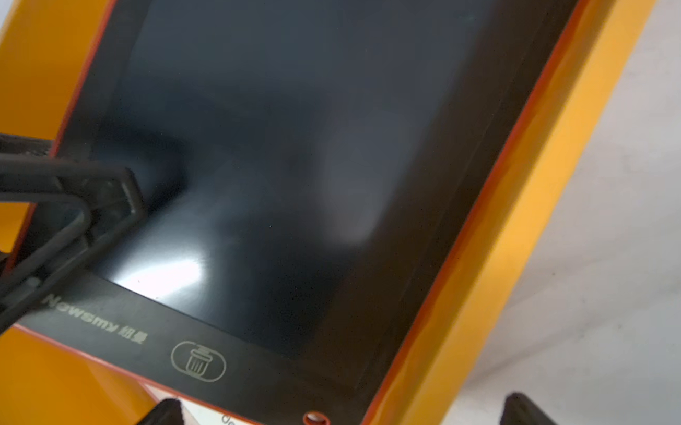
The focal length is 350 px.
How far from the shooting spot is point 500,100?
0.125m

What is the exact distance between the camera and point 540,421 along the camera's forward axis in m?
0.081

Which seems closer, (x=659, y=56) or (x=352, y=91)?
(x=352, y=91)

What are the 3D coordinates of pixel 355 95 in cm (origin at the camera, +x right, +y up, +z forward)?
(0.5, 3.7, 12.3)

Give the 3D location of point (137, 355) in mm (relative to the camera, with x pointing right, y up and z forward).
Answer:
(-76, -50, 128)

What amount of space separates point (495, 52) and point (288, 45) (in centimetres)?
7.1

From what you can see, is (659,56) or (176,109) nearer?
(176,109)

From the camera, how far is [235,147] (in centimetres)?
12.5

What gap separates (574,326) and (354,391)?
0.090 meters

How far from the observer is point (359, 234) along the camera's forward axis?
0.128m

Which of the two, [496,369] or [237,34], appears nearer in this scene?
[237,34]

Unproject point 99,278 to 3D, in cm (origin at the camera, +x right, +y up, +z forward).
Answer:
(-8.9, -2.3, 12.7)

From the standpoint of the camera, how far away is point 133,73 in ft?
0.403

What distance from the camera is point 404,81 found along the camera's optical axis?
0.122m

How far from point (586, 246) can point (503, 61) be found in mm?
76

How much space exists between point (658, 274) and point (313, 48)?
0.487ft

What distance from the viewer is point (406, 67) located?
0.400 feet

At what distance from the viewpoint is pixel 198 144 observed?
124mm

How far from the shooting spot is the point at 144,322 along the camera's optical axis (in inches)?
5.06

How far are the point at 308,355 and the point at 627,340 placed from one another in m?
0.120

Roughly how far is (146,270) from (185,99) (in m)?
0.060
